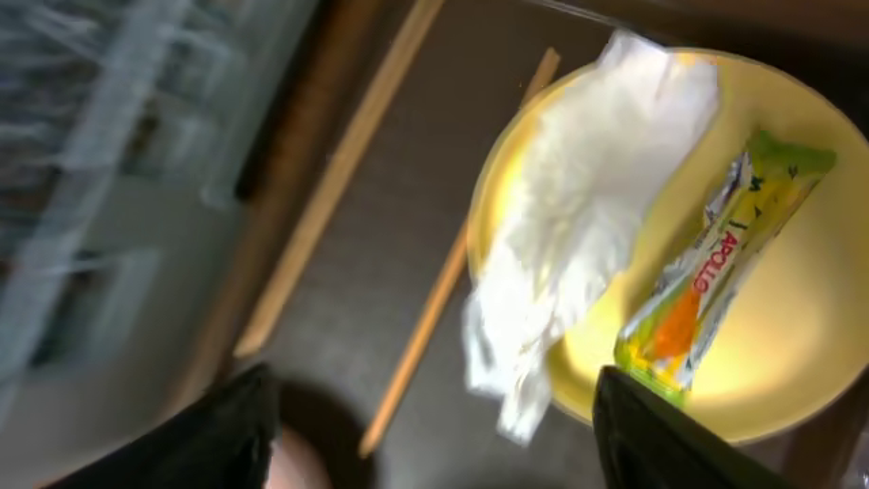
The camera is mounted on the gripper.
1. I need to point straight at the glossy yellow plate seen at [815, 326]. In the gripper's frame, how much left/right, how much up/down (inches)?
right 7 in, down 2 in
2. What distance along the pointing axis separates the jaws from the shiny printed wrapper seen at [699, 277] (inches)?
4 in
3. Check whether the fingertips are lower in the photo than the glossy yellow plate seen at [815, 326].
yes
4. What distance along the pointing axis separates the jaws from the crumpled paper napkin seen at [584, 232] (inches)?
5 in
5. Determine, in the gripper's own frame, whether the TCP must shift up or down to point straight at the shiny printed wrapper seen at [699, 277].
down
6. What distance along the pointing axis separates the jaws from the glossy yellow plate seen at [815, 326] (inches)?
4 in
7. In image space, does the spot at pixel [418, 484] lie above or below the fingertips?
below
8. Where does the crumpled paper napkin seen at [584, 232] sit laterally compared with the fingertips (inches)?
right 3 in
